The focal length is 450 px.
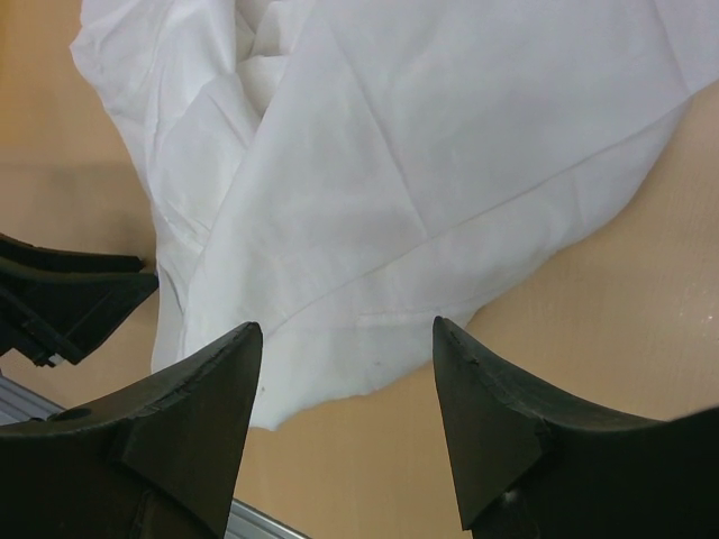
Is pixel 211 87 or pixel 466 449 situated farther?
pixel 211 87

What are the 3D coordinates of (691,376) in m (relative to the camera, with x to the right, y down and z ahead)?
(0.158, 0.050, 0.211)

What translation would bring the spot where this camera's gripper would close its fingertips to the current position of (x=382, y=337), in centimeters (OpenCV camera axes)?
(1.6, 1.5, 8.8)

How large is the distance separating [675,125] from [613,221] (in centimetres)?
4.8

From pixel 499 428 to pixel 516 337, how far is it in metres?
0.184

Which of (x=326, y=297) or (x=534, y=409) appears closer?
(x=534, y=409)

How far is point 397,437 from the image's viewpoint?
0.314 m

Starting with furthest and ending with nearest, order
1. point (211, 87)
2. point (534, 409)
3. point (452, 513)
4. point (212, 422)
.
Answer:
point (452, 513)
point (211, 87)
point (212, 422)
point (534, 409)

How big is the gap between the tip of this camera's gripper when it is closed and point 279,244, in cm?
9.6

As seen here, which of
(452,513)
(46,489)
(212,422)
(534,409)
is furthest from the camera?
(452,513)

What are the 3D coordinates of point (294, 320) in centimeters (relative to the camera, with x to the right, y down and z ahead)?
(-3.6, 2.6, 24.3)

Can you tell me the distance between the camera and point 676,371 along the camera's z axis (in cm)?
21.3

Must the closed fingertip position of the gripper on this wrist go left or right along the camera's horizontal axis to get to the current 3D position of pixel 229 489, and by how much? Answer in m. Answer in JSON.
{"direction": "left", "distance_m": 0.029}

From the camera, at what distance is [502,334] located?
253mm

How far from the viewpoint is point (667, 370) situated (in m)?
0.215

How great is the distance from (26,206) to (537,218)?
0.540 meters

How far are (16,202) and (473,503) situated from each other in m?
0.594

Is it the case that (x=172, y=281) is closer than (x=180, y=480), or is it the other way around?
(x=180, y=480)

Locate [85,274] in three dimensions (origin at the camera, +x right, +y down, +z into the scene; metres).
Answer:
(-0.202, 0.001, 0.323)

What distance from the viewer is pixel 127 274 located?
13.48 inches

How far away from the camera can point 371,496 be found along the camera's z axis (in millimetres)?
344

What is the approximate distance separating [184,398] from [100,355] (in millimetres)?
491

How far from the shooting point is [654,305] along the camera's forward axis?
0.691 ft

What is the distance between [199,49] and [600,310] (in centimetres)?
25.8

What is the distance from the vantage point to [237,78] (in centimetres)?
24.2

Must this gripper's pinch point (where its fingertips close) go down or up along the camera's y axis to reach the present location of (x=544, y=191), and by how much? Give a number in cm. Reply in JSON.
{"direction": "up", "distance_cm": 5.6}

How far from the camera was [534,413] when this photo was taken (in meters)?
0.071
